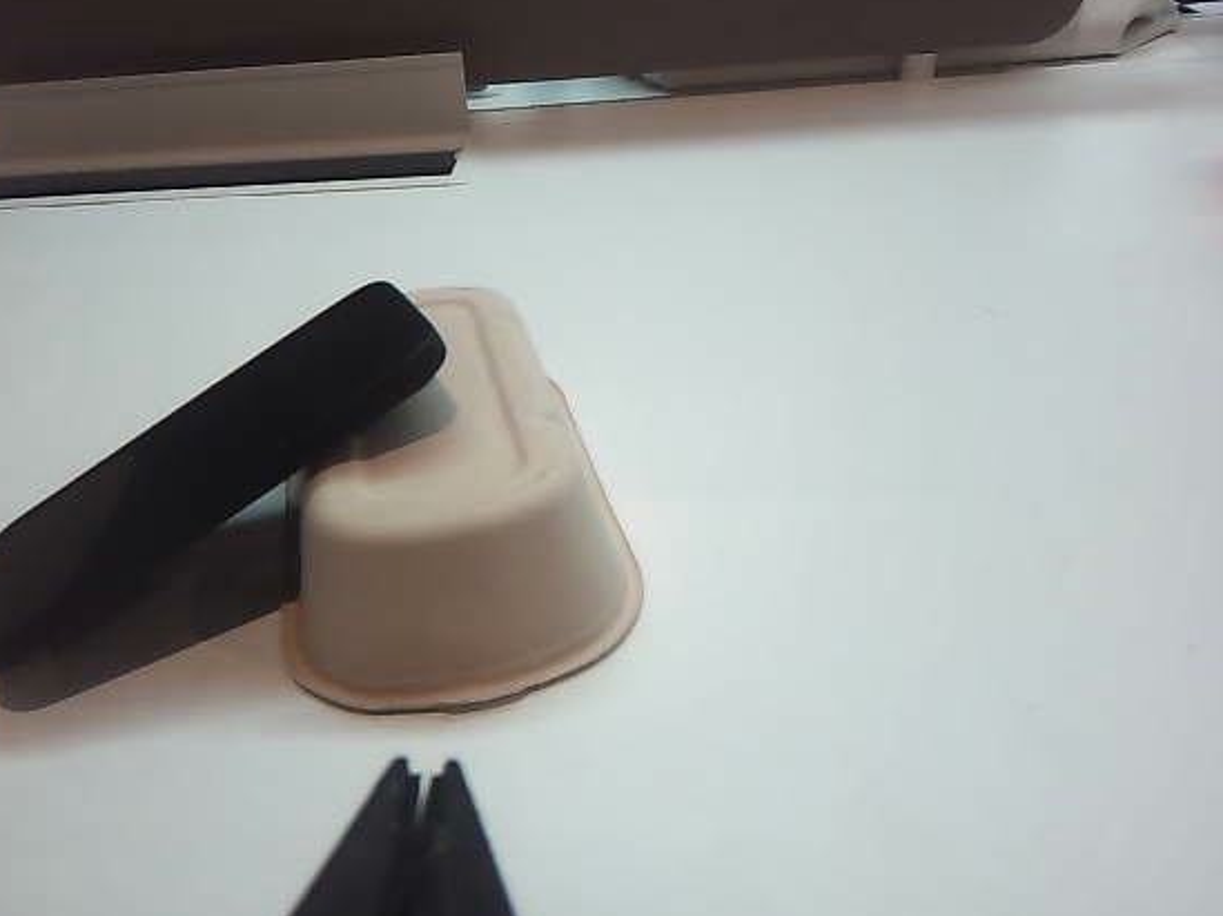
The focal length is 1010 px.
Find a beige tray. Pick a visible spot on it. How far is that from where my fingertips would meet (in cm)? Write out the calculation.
Where the fingertips would meet: at (428, 803), depth ~ 9.6 cm
Beige tray: at (466, 544), depth ~ 27.9 cm
Ahead = object depth - fingertip depth = 27.9 - 9.6 = 18.3 cm
Right of the fingertips ~ -0.7 cm
Down from the fingertips ~ 0.0 cm
Distance = sqrt(ahead**2 + right**2 + down**2) = sqrt(18.3**2 + (-0.7)**2 + 0.0**2) = 18.3 cm
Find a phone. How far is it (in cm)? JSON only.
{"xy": [210, 469], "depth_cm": 30.9}
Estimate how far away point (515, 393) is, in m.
0.331
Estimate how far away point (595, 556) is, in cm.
30.2
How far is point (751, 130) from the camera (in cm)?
68.0
